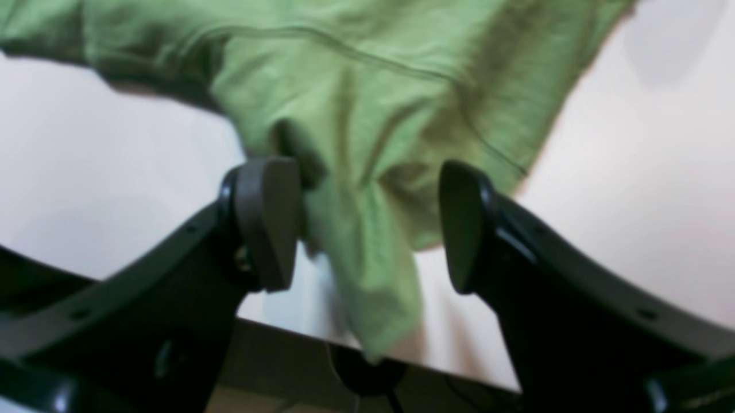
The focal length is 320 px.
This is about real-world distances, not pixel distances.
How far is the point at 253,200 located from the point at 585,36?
0.702 feet

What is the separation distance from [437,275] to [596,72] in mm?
164

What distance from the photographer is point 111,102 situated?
0.488 ft

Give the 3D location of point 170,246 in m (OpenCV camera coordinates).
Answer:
(-0.045, 0.009, 0.071)

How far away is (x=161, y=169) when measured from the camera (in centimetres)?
15.3

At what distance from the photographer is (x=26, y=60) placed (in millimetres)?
141

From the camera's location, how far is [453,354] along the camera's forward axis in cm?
18.2

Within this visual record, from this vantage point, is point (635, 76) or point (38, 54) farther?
point (635, 76)

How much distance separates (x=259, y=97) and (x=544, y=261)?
127mm

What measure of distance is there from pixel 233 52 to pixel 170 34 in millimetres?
29

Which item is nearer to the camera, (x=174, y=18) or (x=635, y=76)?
(x=174, y=18)

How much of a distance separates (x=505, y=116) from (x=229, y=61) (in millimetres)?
147

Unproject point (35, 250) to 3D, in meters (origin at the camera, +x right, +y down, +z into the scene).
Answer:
(-0.153, 0.020, 0.142)

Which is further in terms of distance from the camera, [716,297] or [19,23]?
[716,297]

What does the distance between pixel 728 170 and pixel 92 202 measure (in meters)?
0.40

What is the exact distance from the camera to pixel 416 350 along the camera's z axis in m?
0.18

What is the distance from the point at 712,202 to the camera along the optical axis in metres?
0.22

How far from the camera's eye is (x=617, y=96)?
0.20 m

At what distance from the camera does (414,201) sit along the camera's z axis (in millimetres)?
165

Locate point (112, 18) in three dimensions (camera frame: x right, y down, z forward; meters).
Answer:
(-0.111, -0.082, 0.135)

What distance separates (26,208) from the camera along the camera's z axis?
14.1cm
